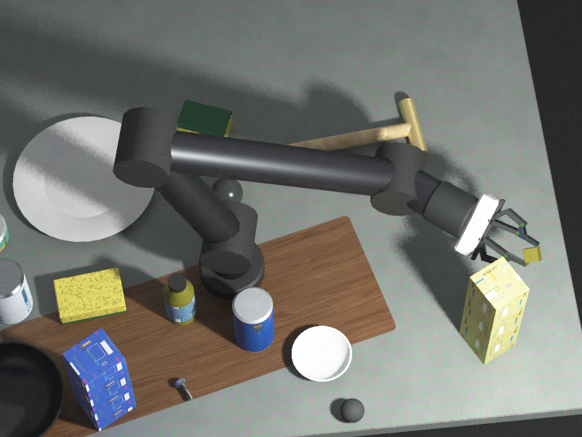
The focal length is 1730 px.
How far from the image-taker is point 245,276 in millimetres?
2912

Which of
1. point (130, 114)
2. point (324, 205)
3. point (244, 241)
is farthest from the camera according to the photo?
point (324, 205)

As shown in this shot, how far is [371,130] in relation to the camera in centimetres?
305.6

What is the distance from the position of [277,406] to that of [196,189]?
406mm

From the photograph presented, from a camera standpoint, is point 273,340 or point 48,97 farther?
point 48,97

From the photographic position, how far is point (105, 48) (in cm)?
317.3

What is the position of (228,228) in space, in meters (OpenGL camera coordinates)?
(-0.100, -0.016, -2.781)

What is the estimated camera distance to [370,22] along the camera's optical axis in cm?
319.3

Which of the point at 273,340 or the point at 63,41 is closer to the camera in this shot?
the point at 273,340

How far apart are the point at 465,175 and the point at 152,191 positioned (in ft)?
1.802

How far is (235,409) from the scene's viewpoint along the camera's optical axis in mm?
2838

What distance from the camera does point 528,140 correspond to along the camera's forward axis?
307.2cm

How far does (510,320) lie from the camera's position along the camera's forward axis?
276.3 centimetres

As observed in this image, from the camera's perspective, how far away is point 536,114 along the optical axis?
3.096 metres

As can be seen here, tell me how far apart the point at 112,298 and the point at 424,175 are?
56.2cm

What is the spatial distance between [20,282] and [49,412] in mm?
218

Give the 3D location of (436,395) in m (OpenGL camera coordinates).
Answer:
(0.239, -0.290, -2.847)

